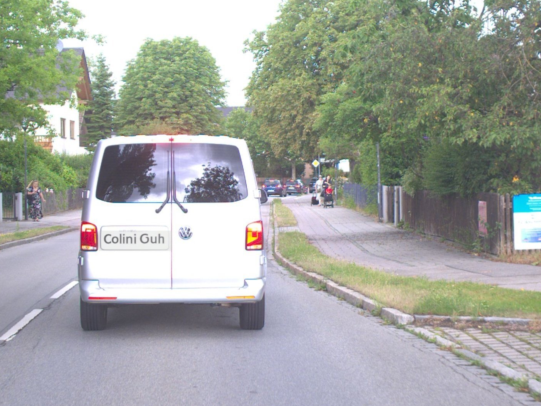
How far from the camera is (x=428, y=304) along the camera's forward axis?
14.7 metres

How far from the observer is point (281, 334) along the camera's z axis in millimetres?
13056

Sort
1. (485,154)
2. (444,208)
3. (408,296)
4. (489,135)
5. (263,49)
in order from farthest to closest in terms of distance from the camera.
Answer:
1. (263,49)
2. (444,208)
3. (485,154)
4. (489,135)
5. (408,296)

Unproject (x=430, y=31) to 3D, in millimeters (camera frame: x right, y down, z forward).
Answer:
(2622, -2779, 21645)

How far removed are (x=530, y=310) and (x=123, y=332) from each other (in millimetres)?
4295

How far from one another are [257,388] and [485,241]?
559 inches

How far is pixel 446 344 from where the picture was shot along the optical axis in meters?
12.2

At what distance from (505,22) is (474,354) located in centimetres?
1080

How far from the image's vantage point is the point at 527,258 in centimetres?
2054

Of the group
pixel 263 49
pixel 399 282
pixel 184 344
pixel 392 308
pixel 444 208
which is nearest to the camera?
pixel 184 344

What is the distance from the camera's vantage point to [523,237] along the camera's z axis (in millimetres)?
21014

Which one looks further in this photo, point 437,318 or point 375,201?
point 375,201

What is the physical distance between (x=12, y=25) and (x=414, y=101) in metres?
22.3

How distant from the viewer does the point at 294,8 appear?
74.2m

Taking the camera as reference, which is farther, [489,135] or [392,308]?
[489,135]

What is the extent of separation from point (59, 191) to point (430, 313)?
44.2 m

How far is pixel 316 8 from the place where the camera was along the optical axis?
74.5 meters

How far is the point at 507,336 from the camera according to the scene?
1275 centimetres

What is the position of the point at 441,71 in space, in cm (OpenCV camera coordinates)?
(295, -225, 2287)

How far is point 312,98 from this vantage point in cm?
7221

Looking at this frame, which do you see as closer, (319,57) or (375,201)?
(375,201)

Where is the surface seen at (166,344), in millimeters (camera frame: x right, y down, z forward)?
(-984, 1333, 12507)

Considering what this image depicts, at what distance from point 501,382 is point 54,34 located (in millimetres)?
33963
